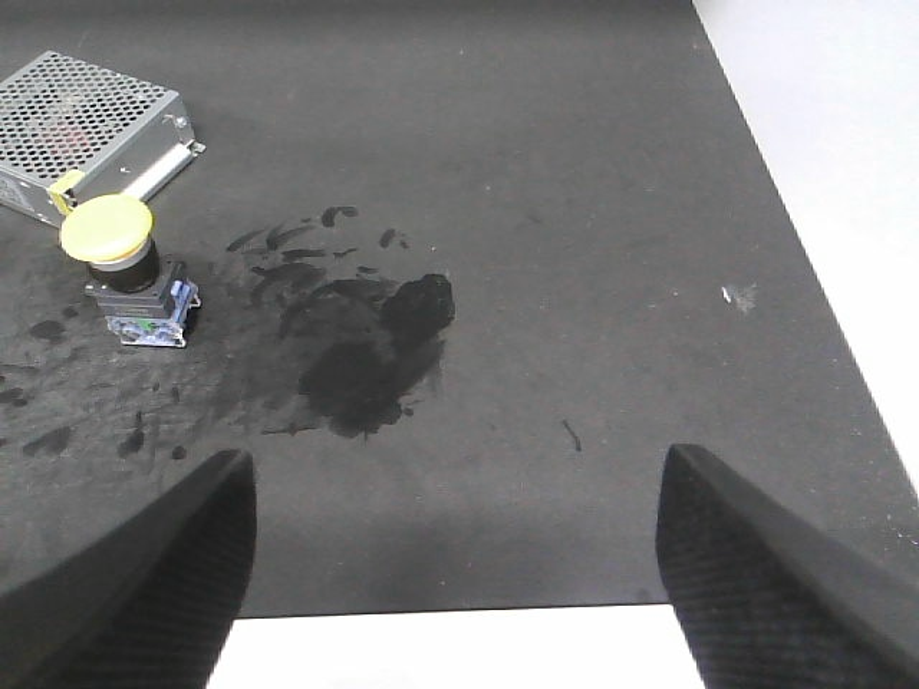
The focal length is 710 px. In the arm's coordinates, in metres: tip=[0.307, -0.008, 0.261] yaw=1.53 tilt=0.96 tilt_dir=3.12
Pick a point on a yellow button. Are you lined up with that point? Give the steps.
Yellow button: at (106, 228)
Spot straight below the gripper: (457, 660)
Error right in the picture ≈ -0.156 m
Error up in the picture ≈ 0.166 m
Picture right, in the arm's axes = (cos(yaw), sin(yaw)) = (cos(1.53), sin(1.53)) = (0.041, 0.999)
Picture up, in the arm's axes = (-sin(yaw), cos(yaw)) = (-0.999, 0.041)
Move = error right × picture right + error up × picture up = -0.156 × (0.041, 0.999) + 0.166 × (-0.999, 0.041) = (-0.172, -0.149) m
Target = tip + move = (0.307, -0.008) + (-0.172, -0.149) = (0.135, -0.157) m
Distance to move = √((-0.172)² + (-0.149)²) = 0.228 m
Lined up (within 0.02 m)? 0.228 ≥ 0.02, so no
